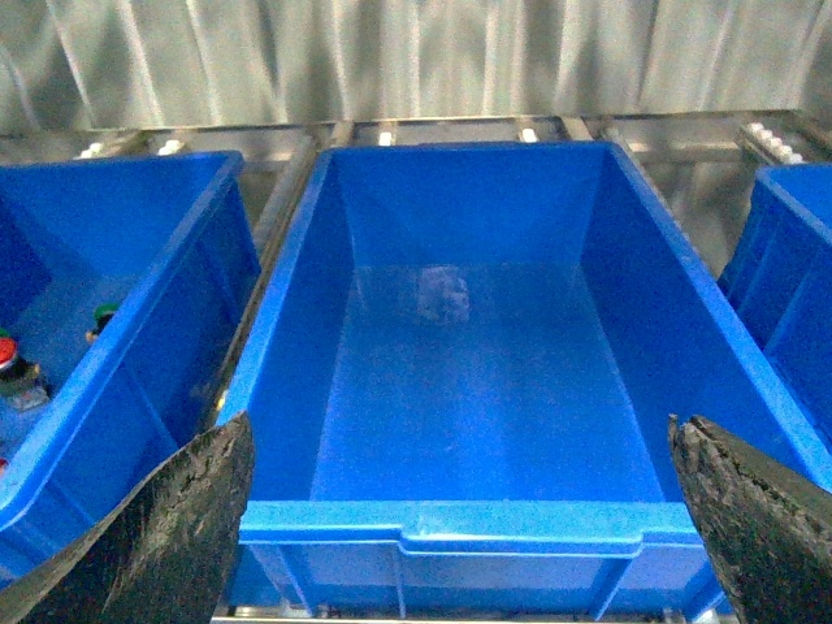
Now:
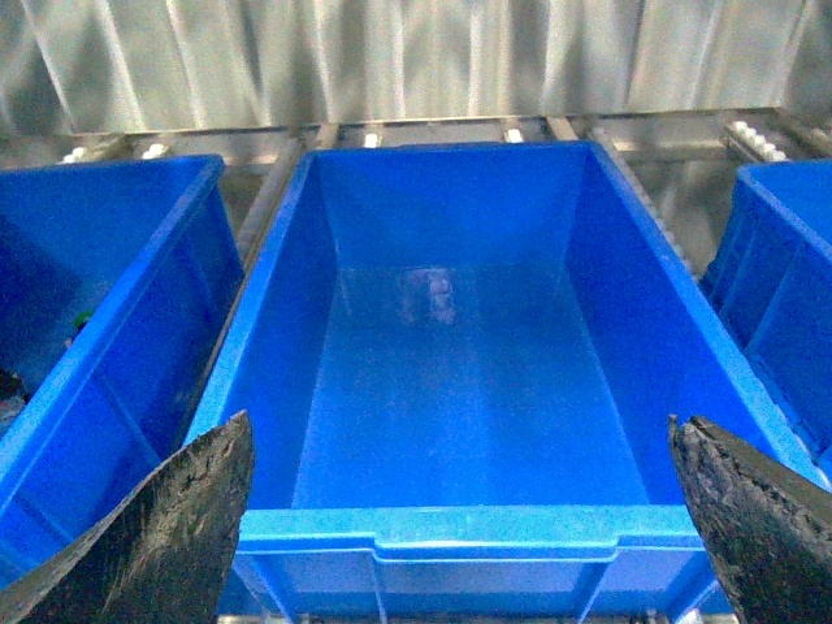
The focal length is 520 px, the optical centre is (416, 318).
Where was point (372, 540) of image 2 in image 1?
[398, 532]
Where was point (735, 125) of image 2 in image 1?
[751, 127]
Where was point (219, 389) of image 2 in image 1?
[243, 382]
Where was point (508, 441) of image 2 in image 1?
[524, 439]
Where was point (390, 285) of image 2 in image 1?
[405, 283]
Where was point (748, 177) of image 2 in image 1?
[767, 179]
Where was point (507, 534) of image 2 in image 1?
[532, 528]
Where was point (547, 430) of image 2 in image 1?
[562, 429]
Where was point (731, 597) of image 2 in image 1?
on the gripper
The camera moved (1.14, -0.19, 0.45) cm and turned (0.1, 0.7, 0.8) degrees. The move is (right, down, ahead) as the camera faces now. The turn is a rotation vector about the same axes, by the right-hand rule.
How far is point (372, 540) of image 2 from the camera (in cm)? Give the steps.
In image 1: (398, 532)
Lens distortion: small
Without the rotation = (398, 532) rotated by (-0.1, -0.7, -0.8) degrees = (395, 533)
Parallax in x = 395 - 372 = 23 px
Pixels from centre = 395 - 416 = -21 px
Depth = (focal length * move right - pixels from centre * move ahead) / parallax = (520 * 1.14 - (-21) * 0.45) / 23 = (592.8 - (-9.45)) / 23 = 602.25 / 23 = 26.2 cm
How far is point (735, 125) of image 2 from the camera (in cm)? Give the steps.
In image 1: (751, 127)
Lens distortion: small
Without the rotation = (751, 127) rotated by (-0.1, -0.7, -0.8) degrees = (739, 125)
Parallax in x = 739 - 735 = 4 px, too small to triangulate
Depth: about 95.2 cm
